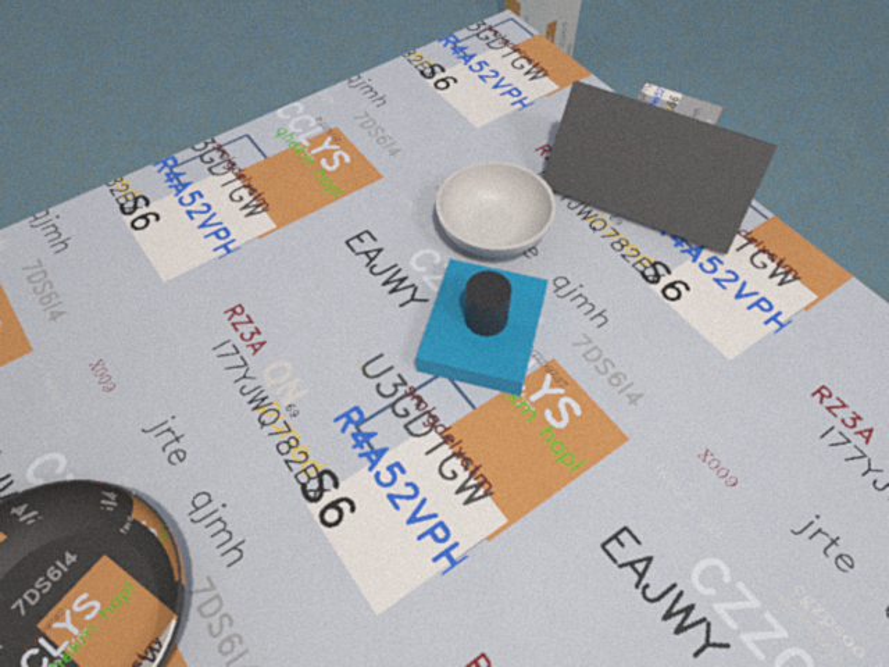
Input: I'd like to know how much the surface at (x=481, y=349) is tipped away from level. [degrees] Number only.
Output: 0
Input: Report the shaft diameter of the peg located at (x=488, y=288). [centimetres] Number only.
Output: 3.1
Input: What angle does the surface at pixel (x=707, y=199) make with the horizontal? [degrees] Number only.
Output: 60
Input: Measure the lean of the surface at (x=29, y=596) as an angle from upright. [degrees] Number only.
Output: 90
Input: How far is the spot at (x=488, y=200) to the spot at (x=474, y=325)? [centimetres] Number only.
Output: 14.1
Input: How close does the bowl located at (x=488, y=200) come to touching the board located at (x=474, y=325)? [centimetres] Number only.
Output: 0.9
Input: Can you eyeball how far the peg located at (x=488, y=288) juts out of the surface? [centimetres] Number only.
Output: 3.5
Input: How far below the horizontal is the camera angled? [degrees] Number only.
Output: 56
